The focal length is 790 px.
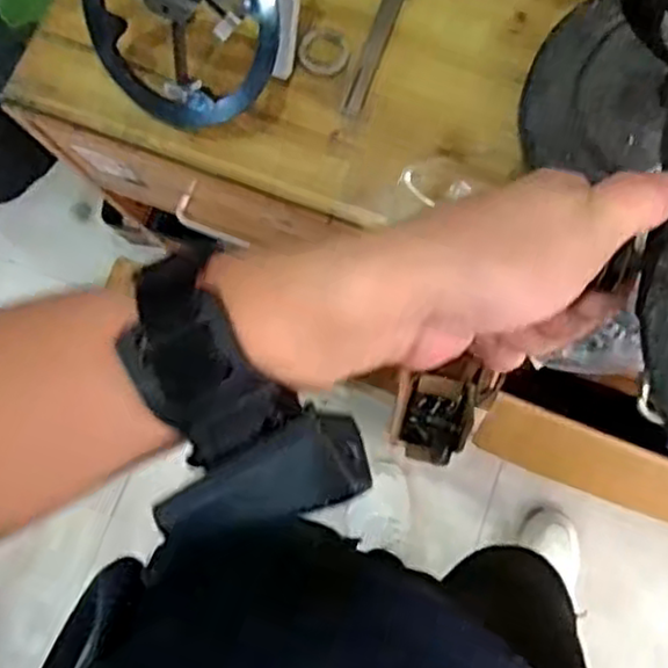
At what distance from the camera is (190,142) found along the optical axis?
72.7cm

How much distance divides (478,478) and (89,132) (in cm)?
98.3

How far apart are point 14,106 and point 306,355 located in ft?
1.967

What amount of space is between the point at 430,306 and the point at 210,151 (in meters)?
0.515

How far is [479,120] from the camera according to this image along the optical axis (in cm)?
66.0

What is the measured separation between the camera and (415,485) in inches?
57.29

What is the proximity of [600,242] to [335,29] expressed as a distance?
50.6 centimetres

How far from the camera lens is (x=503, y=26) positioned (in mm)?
677

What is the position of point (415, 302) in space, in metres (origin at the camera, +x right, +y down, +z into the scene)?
(0.027, -0.011, 0.255)

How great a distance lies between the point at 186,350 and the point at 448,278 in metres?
0.087

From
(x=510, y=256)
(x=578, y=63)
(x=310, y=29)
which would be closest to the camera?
(x=510, y=256)

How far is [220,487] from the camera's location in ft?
0.885

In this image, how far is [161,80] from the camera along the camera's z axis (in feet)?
2.229

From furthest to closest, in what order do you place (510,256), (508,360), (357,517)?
(357,517), (508,360), (510,256)

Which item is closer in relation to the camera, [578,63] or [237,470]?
[237,470]

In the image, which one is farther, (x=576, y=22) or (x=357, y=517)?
(x=357, y=517)

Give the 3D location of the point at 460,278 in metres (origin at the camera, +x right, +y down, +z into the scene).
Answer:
(0.041, -0.018, 0.251)

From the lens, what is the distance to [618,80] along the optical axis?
60.0cm

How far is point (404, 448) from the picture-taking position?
4.430ft

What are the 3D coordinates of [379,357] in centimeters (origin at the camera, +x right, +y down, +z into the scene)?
(1.6, 0.8, 27.7)

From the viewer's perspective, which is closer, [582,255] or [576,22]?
[582,255]

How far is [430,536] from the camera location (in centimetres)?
147.4

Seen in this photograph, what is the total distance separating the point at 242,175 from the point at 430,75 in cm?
19.6
